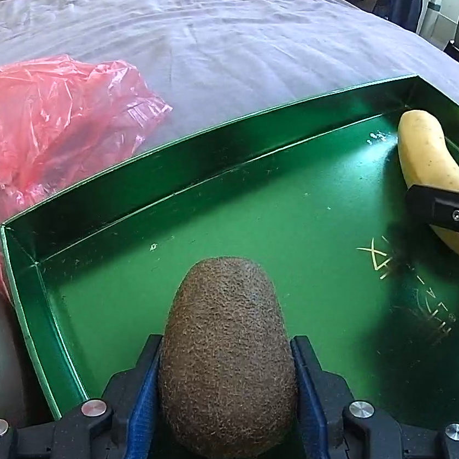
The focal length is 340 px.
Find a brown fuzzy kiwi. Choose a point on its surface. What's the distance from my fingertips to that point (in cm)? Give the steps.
Where the fingertips would meet: at (223, 346), depth ~ 13.1 cm
Brown fuzzy kiwi: at (227, 360), depth ~ 9.0 cm
Ahead = object depth - fingertip depth = 9.0 - 13.1 = -4.1 cm
Right of the fingertips ~ 0.1 cm
Down from the fingertips ~ -0.7 cm
Straight-line distance = sqrt(ahead**2 + right**2 + down**2) = sqrt((-4.1)**2 + 0.1**2 + (-0.7)**2) = 4.2 cm
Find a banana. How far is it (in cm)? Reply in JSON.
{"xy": [429, 158], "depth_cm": 15.6}
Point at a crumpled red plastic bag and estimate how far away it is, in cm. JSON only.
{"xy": [5, 142], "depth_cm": 12.8}
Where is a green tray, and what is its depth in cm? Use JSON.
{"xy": [278, 164], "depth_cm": 17.9}
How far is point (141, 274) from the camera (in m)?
0.144
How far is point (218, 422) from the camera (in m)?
0.082
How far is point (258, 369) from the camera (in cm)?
9.0
